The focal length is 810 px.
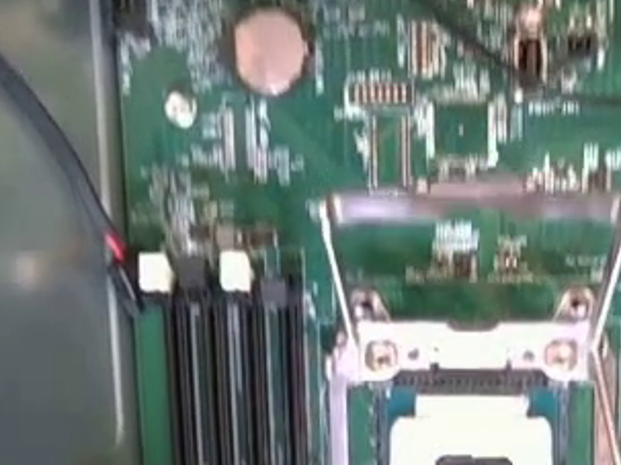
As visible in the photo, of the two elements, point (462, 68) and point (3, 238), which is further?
point (462, 68)

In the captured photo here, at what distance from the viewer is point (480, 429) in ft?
0.67

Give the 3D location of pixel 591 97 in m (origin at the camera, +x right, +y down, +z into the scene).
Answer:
(0.071, -0.034, 0.197)

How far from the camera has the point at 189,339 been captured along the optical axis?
22.1 cm

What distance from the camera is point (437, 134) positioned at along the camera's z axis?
206mm

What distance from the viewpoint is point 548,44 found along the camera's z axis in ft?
0.65

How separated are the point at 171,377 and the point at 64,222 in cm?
5.2

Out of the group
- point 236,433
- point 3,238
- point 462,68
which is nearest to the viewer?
point 3,238

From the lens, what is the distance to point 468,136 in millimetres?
205

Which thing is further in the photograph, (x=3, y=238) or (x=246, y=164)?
(x=246, y=164)

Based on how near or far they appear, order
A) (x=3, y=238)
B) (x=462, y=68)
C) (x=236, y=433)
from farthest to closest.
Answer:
(x=236, y=433)
(x=462, y=68)
(x=3, y=238)

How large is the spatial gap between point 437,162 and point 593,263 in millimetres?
48

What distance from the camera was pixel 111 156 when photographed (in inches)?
8.61

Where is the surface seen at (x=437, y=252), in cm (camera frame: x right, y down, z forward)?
(3.4, 0.5, 21.0)

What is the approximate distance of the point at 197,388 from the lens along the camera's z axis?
224 millimetres

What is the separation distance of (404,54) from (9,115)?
93 mm

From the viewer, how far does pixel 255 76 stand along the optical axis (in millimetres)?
208

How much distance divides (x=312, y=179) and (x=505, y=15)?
0.06 m

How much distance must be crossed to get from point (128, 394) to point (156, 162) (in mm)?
63

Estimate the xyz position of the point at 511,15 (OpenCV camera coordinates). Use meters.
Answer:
(0.050, -0.055, 0.200)

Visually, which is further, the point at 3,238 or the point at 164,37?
the point at 164,37

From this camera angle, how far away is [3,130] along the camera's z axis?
0.565 feet
